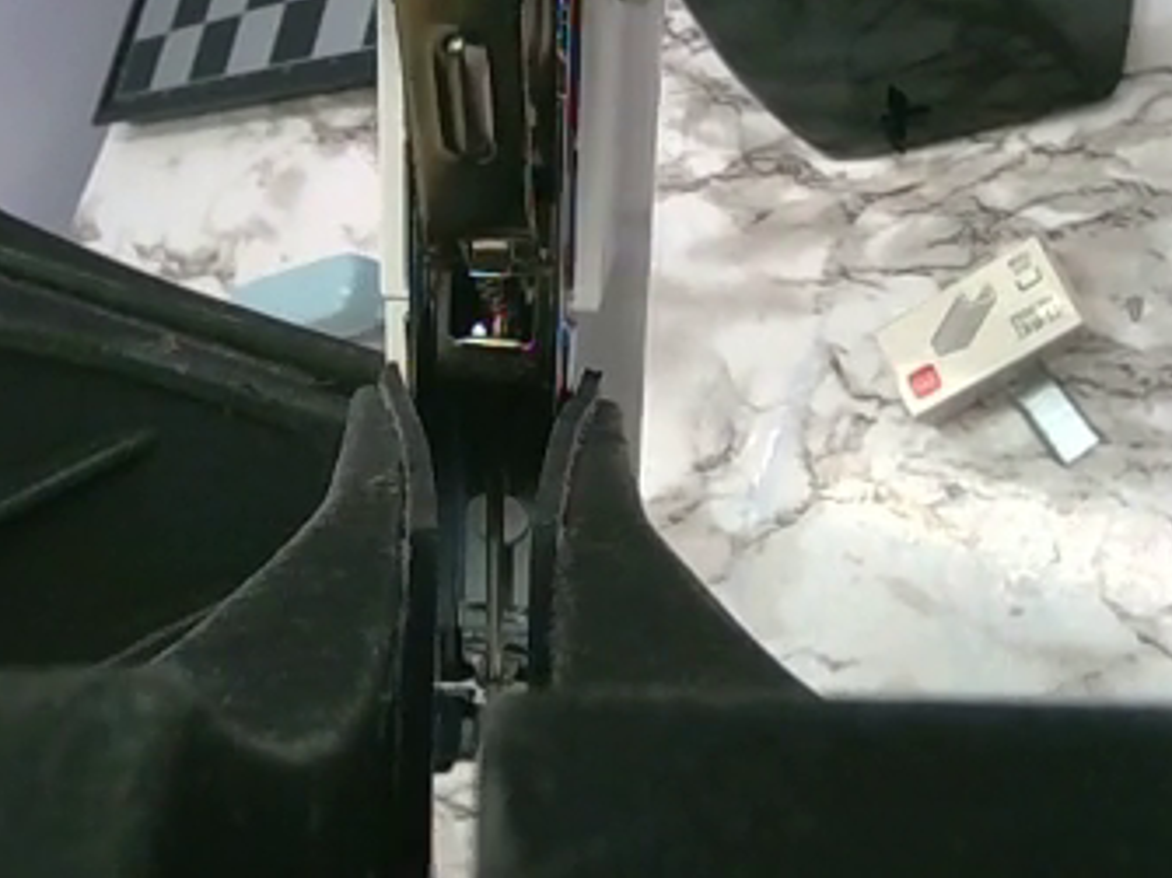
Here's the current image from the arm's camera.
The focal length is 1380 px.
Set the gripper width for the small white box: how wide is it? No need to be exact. approximately 3 centimeters
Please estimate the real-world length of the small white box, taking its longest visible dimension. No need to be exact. approximately 5 centimeters
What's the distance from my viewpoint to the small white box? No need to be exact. approximately 38 centimeters
